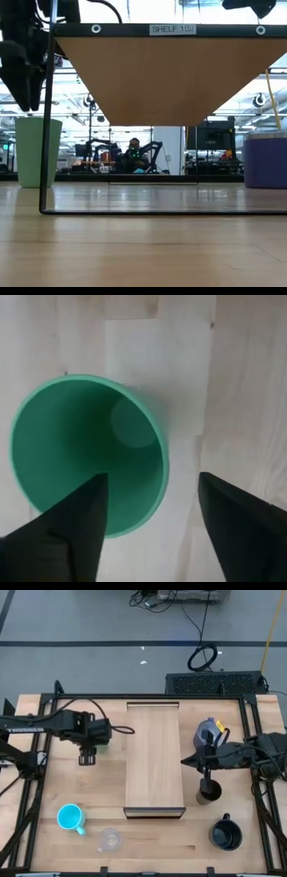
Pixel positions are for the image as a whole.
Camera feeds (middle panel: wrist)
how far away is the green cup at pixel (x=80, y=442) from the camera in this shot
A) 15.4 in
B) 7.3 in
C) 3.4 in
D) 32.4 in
B
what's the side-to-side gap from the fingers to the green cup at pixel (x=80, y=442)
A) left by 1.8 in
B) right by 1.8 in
A
